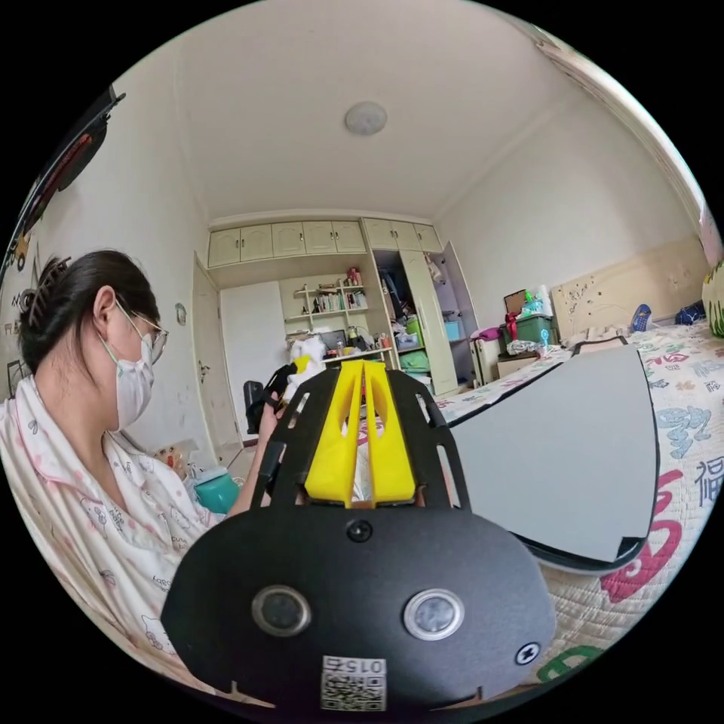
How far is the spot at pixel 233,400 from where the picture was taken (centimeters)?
327.8 cm.
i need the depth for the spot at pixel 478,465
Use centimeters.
41.6 cm.
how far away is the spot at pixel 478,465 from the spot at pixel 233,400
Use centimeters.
380.7 cm.
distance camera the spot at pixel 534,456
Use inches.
13.9 in.
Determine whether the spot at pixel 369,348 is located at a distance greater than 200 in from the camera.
No.
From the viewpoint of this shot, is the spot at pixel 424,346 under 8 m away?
Yes.
